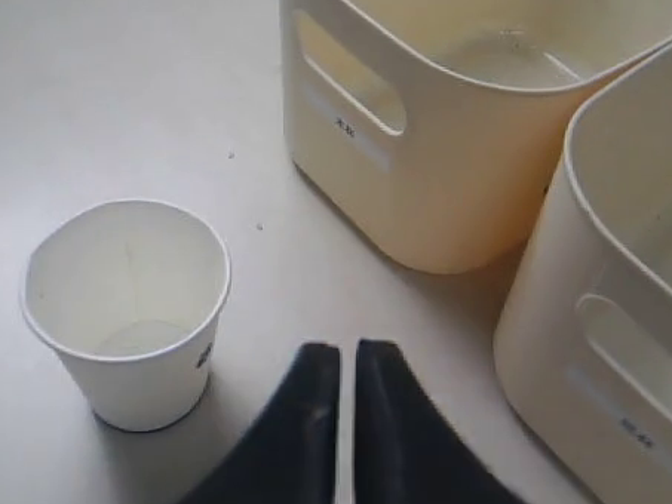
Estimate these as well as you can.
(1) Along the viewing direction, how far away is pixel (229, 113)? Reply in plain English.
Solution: In this image, the depth of pixel (229, 113) is roughly 45.7 cm.
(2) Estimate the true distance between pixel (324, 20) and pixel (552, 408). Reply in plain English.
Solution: The Euclidean distance from pixel (324, 20) to pixel (552, 408) measures 19.4 cm.
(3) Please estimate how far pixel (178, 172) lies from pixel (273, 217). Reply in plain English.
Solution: Pixel (178, 172) and pixel (273, 217) are 6.3 cm apart.
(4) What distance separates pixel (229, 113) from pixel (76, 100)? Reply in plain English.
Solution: A straight line from pixel (229, 113) to pixel (76, 100) would be 9.3 cm long.
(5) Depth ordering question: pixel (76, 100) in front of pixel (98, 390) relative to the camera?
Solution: No.
